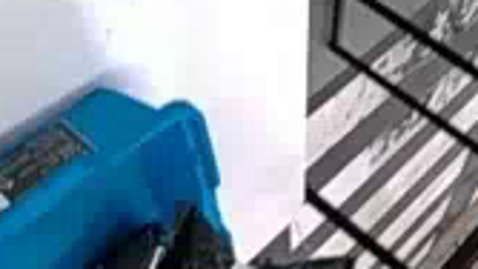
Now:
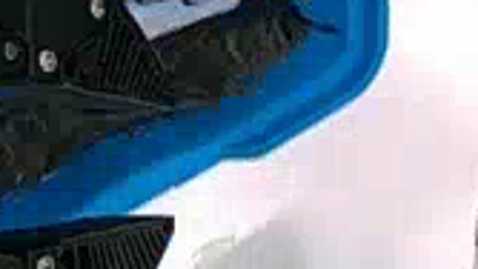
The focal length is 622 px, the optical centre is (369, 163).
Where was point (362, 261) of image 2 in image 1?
[170, 42]
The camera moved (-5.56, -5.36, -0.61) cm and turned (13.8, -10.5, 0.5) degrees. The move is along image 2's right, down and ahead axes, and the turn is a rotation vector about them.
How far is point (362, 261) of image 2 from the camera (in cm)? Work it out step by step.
In image 1: (170, 42)
Lens distortion: small
With the camera's turn undone = (170, 42) rotated by (-13.8, 10.5, -0.5) degrees = (292, 197)
Disparity in x = 292 - 362 = -70 px
Pixels from centre = 292 - 369 = -77 px
Depth = (focal length * move right - pixels from centre * move ahead) / disparity = (622 * (-5.56) - (-77) * (-0.61)) / (-70) = (-3458.32 - 46.97) / (-70) = -3505.29 / (-70) = 50.1 cm
